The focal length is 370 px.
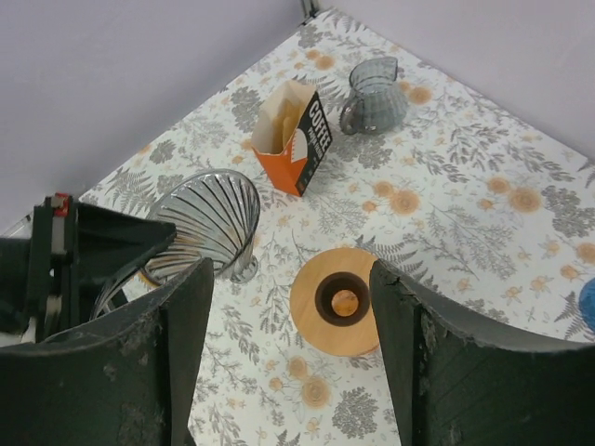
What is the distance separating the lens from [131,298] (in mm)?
634

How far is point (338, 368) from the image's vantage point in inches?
19.83

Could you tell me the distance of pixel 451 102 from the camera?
637 millimetres

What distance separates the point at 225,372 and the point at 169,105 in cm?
59.5

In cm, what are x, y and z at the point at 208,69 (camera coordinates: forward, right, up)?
(82.3, -19.8, 35.2)

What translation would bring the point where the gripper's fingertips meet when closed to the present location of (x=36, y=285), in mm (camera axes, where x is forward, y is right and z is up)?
(55, -145, -17)

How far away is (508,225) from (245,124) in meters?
0.51

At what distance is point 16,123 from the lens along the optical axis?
0.66m

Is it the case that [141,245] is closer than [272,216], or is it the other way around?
[141,245]

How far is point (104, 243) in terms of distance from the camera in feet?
0.87

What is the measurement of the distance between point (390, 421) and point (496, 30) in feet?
1.86

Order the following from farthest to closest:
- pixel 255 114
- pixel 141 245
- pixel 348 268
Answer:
pixel 255 114
pixel 348 268
pixel 141 245

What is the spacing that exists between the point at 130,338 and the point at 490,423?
0.07 m

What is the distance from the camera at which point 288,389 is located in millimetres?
508

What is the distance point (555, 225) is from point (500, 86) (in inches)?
9.61

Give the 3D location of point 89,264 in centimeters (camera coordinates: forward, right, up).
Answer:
(25.0, -14.2, -2.8)

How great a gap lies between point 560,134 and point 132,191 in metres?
0.77

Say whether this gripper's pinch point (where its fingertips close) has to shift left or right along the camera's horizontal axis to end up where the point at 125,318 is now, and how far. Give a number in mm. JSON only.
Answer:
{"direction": "left", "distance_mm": 39}

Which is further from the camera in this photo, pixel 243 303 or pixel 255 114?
pixel 255 114

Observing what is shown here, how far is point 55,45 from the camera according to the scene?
0.62 metres

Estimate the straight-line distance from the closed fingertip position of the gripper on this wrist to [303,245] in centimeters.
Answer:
44.6

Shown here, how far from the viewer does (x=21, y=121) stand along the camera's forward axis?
2.167ft

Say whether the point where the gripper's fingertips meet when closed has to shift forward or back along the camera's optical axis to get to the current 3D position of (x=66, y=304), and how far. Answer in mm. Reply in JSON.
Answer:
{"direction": "forward", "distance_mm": 66}

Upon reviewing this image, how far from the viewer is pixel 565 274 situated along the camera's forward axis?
1.575ft

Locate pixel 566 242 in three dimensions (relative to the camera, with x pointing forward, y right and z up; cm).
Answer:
(49.6, 37.3, -2.6)

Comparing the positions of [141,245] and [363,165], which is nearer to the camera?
[141,245]

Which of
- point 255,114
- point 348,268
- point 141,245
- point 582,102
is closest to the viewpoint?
point 141,245
